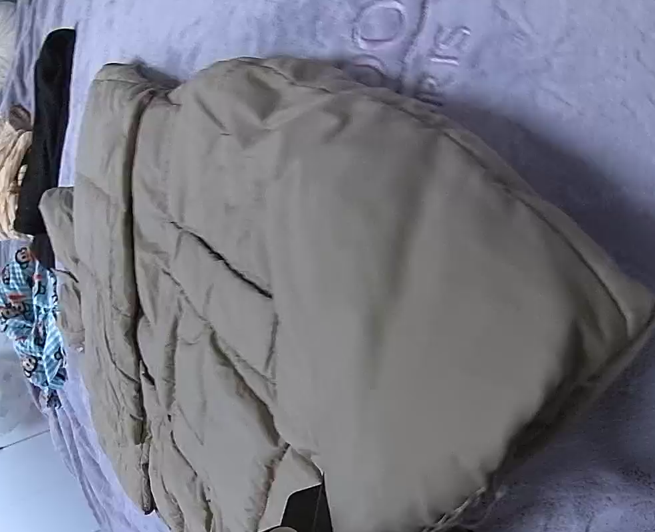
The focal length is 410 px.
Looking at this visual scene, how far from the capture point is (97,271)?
349 mm

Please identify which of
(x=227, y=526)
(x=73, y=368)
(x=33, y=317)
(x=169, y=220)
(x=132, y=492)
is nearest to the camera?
(x=227, y=526)

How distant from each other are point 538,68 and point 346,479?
11.6 centimetres

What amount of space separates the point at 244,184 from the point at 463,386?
0.118 metres

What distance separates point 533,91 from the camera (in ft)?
0.318

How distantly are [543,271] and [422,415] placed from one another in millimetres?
33

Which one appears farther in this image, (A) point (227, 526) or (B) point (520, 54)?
(A) point (227, 526)

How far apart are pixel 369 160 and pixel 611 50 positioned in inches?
2.91

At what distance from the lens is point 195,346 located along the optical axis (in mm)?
205

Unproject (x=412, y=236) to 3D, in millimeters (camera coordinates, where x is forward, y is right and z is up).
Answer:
(78, 16, 6)

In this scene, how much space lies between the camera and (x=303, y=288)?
95mm

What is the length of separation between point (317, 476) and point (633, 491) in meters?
0.107

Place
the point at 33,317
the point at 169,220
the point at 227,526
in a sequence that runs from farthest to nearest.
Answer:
the point at 33,317 > the point at 169,220 > the point at 227,526

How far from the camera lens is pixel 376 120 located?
0.315 feet

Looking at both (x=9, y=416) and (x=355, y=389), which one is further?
(x=9, y=416)

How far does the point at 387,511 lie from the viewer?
0.219ft

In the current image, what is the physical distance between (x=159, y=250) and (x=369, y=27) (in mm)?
199

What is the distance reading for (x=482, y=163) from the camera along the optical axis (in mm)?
80

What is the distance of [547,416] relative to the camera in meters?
0.059

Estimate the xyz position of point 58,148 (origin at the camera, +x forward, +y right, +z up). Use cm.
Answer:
(63.9, -50.4, 24.9)

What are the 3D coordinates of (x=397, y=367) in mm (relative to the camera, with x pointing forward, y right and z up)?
(73, 13, -19)

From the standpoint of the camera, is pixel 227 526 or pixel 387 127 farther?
pixel 227 526

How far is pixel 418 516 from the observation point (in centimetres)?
6.3
